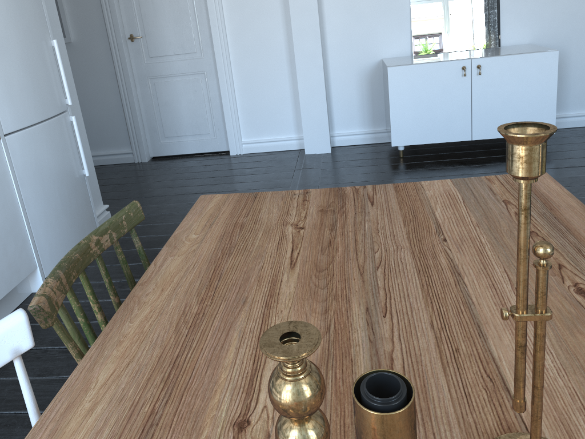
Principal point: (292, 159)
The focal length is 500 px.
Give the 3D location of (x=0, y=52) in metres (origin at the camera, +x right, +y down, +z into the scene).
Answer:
(-1.36, -0.49, 2.33)

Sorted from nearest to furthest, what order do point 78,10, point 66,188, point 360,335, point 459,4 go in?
point 360,335
point 66,188
point 459,4
point 78,10

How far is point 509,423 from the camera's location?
0.64 m

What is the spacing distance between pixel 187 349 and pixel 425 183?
871 mm

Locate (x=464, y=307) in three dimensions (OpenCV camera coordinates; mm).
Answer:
(301, 258, 879)

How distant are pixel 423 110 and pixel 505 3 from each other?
1156 mm

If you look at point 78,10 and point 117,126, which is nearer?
point 78,10

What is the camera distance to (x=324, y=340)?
2.74 feet

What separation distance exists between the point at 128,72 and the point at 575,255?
162 inches

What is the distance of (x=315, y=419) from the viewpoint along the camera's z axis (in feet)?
1.57

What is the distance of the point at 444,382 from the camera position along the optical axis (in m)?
0.72

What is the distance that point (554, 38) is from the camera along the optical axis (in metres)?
4.07

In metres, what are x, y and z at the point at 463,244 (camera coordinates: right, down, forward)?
(0.37, 0.18, 1.09)

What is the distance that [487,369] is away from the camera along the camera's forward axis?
2.40ft

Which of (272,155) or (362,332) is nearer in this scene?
(362,332)

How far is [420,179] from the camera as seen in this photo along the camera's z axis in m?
3.49

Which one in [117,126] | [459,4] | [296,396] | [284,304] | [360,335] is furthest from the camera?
[117,126]

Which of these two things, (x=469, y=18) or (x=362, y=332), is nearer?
(x=362, y=332)

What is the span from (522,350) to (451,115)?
345cm

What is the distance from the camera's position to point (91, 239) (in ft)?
3.62

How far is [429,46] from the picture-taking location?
4135 millimetres

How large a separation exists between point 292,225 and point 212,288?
32cm

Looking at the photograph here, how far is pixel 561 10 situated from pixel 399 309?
395cm
